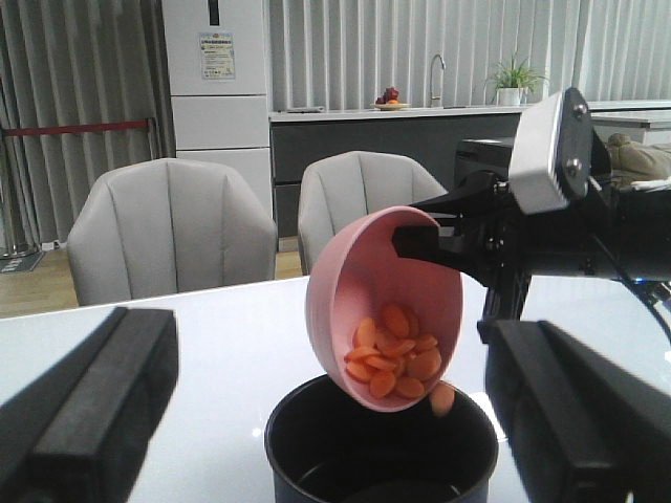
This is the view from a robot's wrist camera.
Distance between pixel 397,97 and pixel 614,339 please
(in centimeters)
314.2 cm
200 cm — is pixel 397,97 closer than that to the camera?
nope
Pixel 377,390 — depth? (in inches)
13.1 in
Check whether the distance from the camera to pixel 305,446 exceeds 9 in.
yep
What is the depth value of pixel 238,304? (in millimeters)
817 mm
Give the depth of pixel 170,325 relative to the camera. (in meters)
0.109 m
